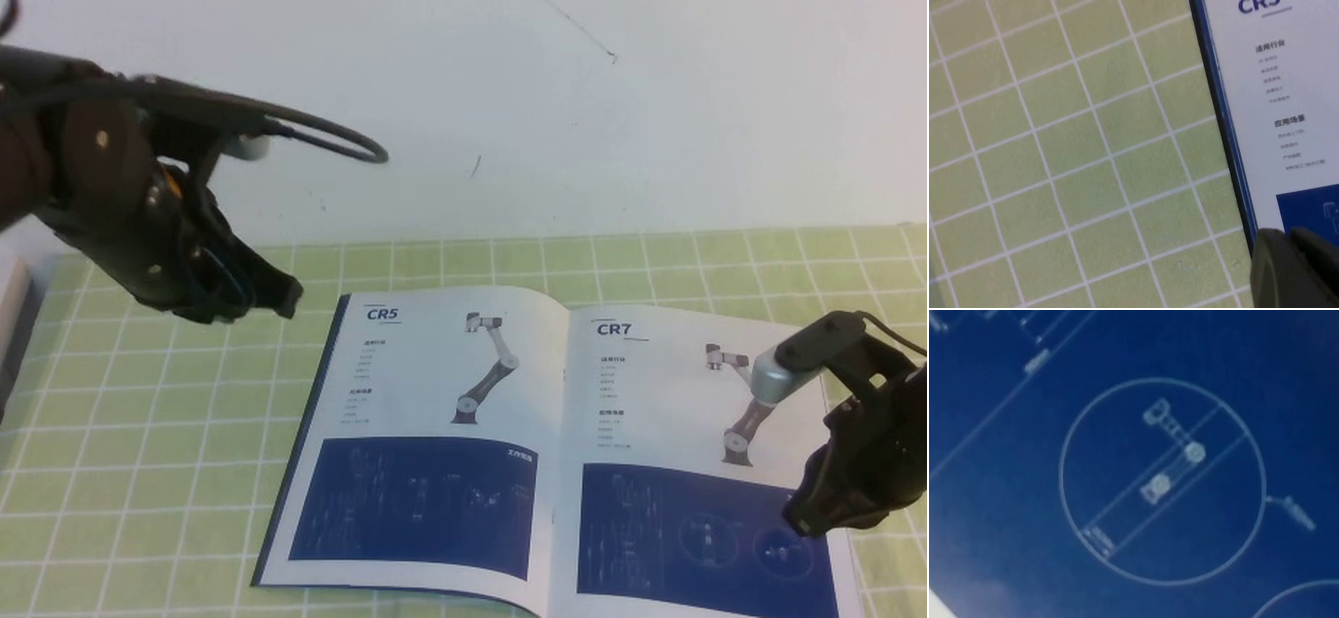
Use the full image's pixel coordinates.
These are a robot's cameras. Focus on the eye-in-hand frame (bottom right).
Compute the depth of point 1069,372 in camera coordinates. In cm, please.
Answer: Approximately 14.0 centimetres.
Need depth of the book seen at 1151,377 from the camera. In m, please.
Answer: It's about 0.137 metres away.
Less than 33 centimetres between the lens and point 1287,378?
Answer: Yes.
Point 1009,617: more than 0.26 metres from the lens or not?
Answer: No.
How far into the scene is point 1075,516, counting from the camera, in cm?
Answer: Around 14.4 centimetres.
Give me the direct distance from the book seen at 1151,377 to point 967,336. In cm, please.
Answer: About 3.8 centimetres, straight-line.
